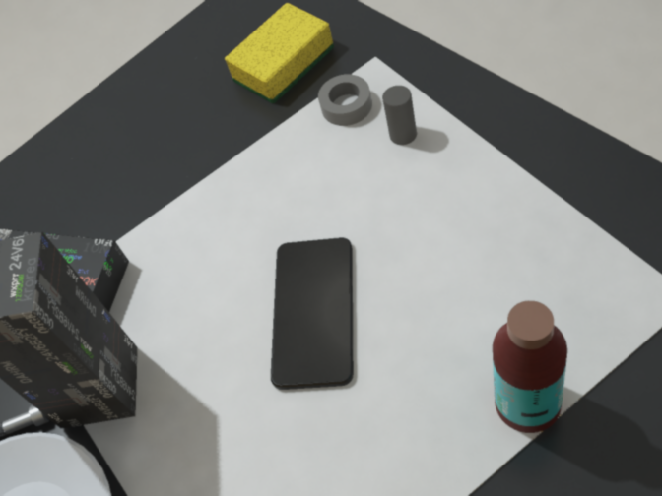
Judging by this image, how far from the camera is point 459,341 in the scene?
0.721 metres

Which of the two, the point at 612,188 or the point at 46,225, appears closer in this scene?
the point at 612,188

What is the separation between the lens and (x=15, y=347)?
2.023 ft

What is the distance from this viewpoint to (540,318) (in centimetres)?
56.7

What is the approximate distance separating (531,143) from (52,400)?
0.495 metres

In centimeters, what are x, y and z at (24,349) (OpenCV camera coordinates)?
(-22.5, 7.5, 62.0)

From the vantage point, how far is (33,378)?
2.162ft

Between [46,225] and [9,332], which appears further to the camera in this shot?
[46,225]

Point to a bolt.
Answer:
(4, 428)

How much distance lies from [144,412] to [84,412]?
51 mm

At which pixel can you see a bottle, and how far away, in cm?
(529, 368), 58.2 cm

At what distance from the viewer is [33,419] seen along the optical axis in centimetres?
73.8

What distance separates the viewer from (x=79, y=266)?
31.03 inches

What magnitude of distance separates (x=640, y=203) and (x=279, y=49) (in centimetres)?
39.7

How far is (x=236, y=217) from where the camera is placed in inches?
32.87

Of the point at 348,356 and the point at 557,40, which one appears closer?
the point at 348,356

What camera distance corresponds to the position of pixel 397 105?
31.48 inches

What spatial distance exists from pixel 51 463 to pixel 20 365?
121mm

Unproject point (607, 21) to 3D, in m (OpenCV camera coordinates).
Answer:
(0.604, -0.497, 1.882)

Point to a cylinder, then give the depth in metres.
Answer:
(399, 114), 0.809 metres
